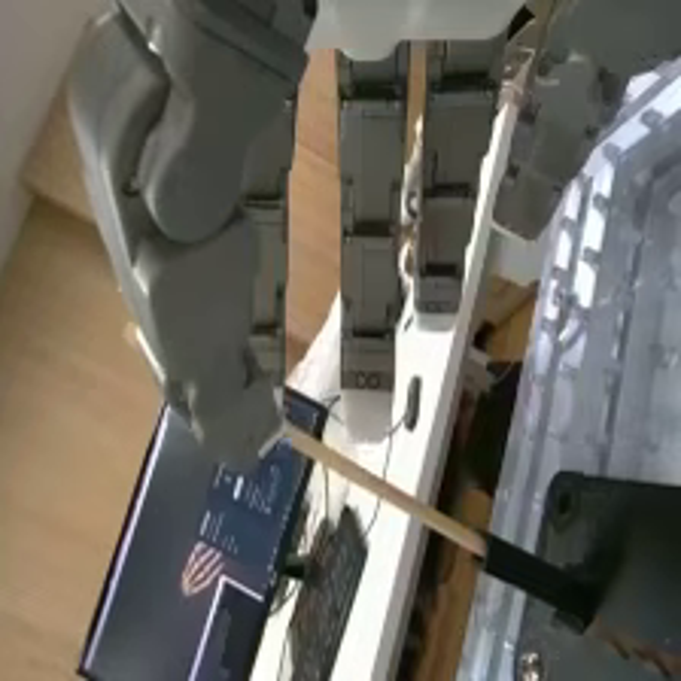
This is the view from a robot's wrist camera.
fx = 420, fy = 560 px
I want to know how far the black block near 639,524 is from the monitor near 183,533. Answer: Just about 85.6 centimeters.
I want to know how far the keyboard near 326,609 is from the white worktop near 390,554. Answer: Just about 21.6 centimeters.
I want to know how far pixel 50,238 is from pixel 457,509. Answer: Just about 252.7 centimeters.
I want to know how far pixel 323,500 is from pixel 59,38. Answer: Just about 244.1 centimeters.
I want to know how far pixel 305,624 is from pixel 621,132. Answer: Just about 78.2 centimeters.
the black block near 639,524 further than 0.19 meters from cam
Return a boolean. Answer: False
